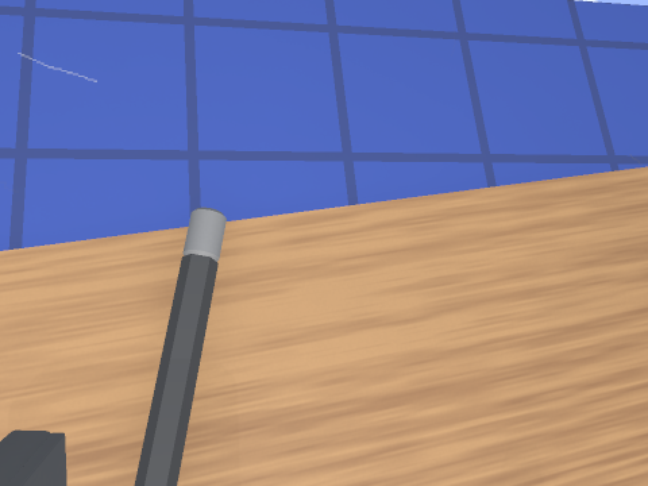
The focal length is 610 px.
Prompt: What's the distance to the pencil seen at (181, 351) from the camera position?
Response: 14.5 centimeters.

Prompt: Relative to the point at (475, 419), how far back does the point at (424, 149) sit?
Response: 2.6 centimeters.

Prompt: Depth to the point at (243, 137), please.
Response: 17.9 centimeters.

